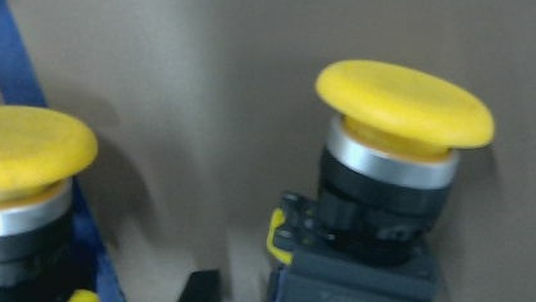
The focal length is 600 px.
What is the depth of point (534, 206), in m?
0.157
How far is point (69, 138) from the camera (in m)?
0.132
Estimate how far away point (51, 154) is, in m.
0.124
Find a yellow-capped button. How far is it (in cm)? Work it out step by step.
Position in the image: (404, 112)
Edges: (316, 87), (492, 136)
Apparent size = √((492 − 316)² + (136 − 87)²) = 183 px
Physical size ≈ 3.8 cm
Distance from the camera = focal length × physical size / apparent size = 600 × 3.8 / 183 = 12.5 cm
